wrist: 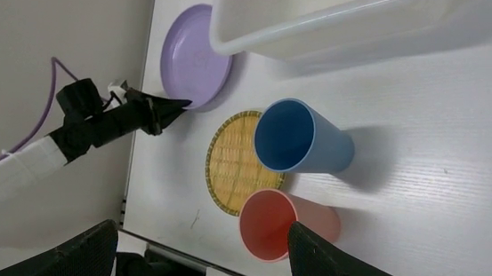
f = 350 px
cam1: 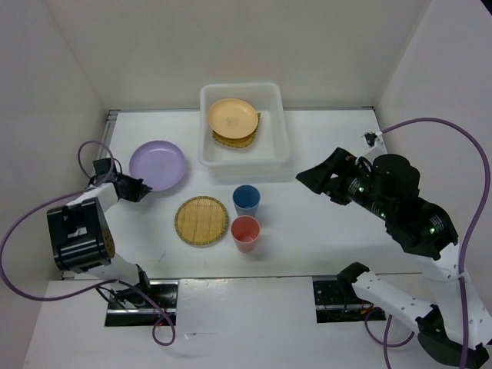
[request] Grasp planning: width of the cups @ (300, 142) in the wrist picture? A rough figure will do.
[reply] 8 centimetres
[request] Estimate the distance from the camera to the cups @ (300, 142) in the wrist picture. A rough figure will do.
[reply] 46 centimetres
